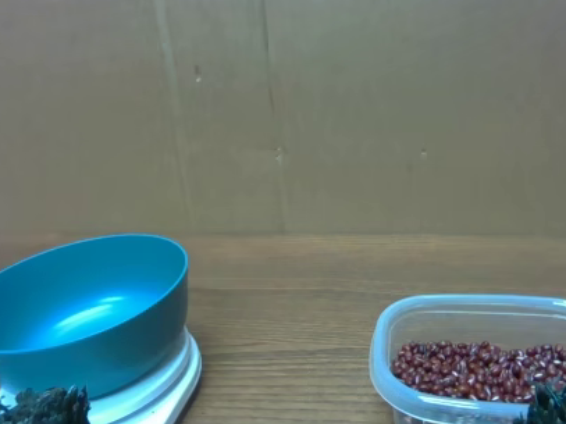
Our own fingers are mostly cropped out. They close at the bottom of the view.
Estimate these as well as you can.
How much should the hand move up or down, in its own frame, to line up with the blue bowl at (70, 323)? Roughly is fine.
15 centimeters down
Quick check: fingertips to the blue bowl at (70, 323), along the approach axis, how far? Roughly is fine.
26 centimeters
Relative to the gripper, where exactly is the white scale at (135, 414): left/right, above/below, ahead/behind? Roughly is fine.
12 centimeters to the left; 17 centimeters down; 17 centimeters forward
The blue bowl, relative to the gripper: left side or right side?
left
